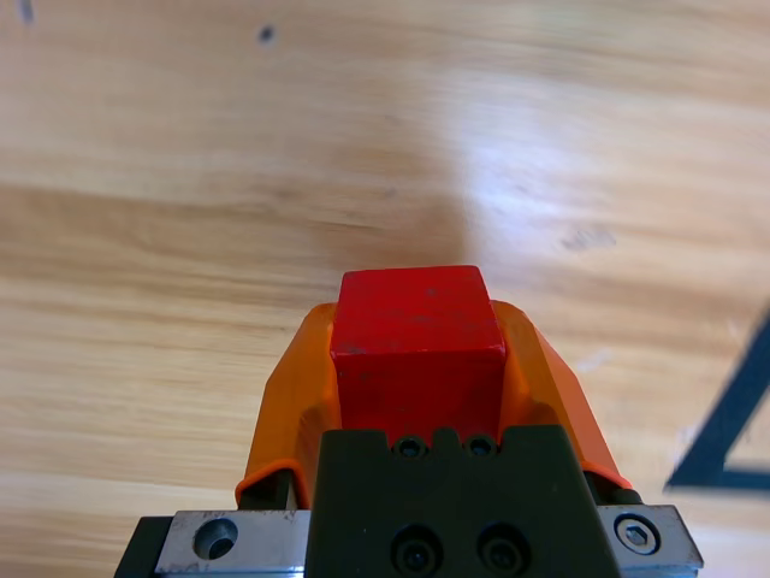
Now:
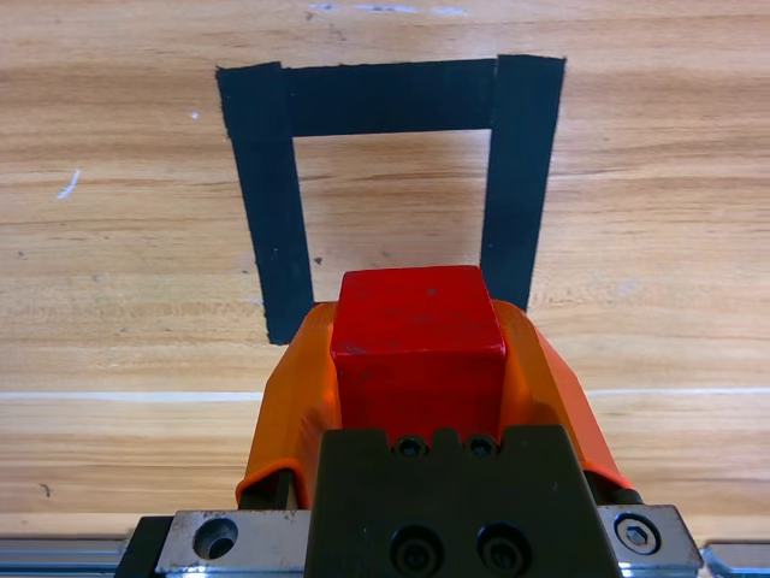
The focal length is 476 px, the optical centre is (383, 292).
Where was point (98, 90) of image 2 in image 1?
[671, 301]
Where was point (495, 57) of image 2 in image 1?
out of view
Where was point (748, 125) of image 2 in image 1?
out of view
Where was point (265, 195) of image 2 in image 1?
[742, 387]
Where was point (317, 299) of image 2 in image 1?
[725, 461]
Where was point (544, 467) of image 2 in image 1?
on the gripper
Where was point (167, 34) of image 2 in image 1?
[754, 275]
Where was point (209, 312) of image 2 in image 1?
[630, 461]
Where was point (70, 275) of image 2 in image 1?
hidden
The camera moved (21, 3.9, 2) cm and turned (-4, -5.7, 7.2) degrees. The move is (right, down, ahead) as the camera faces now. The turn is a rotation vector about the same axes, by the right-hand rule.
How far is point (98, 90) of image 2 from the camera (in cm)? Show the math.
Match in image 1: (671, 301)
Lens distortion: small
Without the rotation = (671, 301) rotated by (4, 5.7, -7.2) degrees = (738, 225)
Parallax in x = 738 - 98 = 640 px
Pixels from centre = 738 - 383 = 355 px
Depth = (focal length × move right - pixels from centre × move ahead) / parallax = (476 × 21 - 355 × 2) / 640 = (9996 - 710) / 640 = 9286 / 640 = 14.5 cm
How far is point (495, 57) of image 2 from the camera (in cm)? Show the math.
Match in image 1: out of view, so can't triangulate
Estimated depth ≈ 13.6 cm
